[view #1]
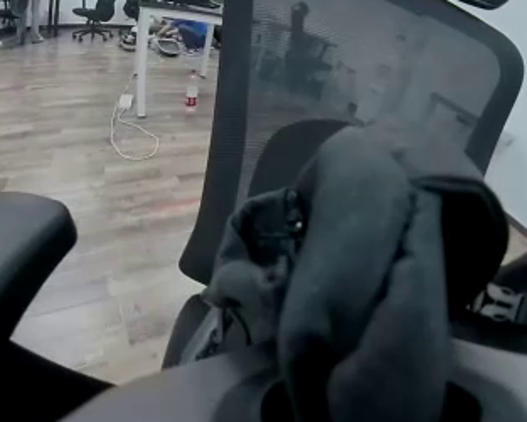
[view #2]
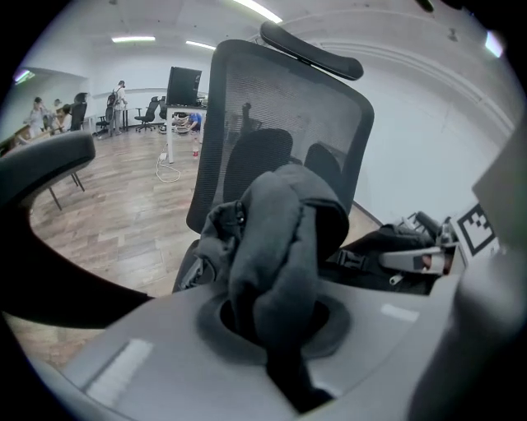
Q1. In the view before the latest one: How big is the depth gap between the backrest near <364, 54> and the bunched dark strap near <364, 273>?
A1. 0.225m behind.

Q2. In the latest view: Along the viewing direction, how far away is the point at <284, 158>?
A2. The camera is 0.276m from the point at <284, 158>.

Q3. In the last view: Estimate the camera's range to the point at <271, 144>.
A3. Its depth is about 0.260m.

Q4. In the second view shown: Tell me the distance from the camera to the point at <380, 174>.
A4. Looks like 1.634m.

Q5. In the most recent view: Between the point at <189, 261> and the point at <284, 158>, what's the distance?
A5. My estimate is 0.326m.

